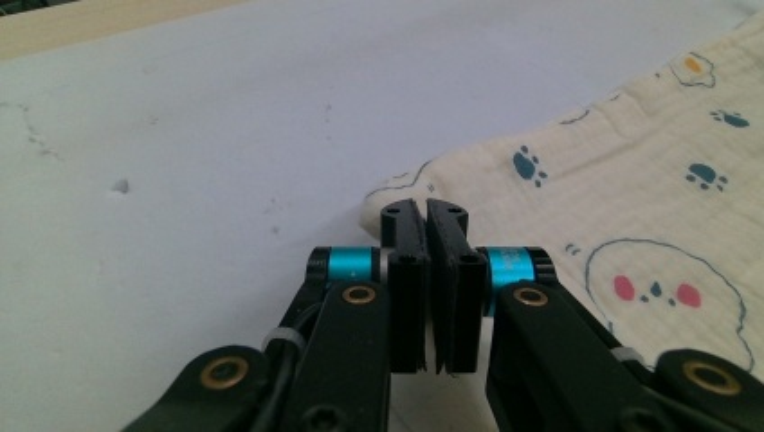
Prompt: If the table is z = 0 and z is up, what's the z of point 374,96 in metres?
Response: approx. 0.000 meters

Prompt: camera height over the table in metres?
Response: approx. 0.121 meters

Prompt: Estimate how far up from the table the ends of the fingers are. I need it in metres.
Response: approx. 0.021 meters

